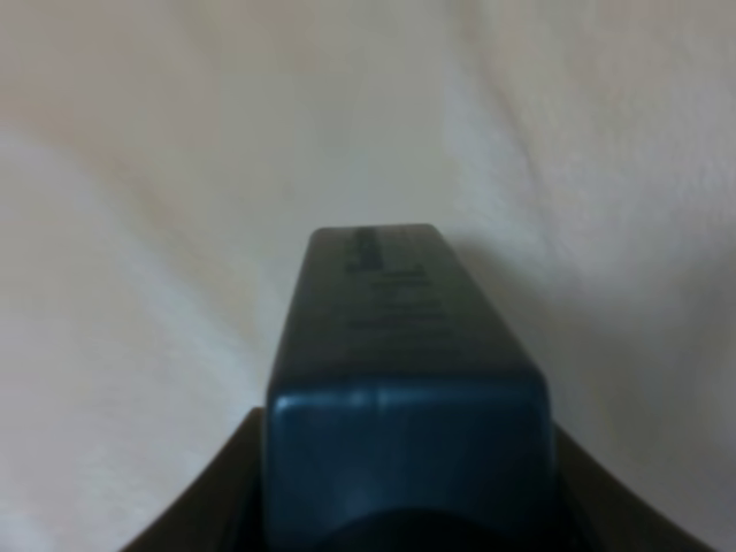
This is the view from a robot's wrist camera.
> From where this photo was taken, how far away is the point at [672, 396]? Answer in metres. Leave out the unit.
0.271
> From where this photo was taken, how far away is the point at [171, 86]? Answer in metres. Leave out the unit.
0.222
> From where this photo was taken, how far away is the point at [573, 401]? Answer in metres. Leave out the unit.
0.266
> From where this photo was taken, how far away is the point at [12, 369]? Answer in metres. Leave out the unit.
0.236
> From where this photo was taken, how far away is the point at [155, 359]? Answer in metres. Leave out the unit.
0.242
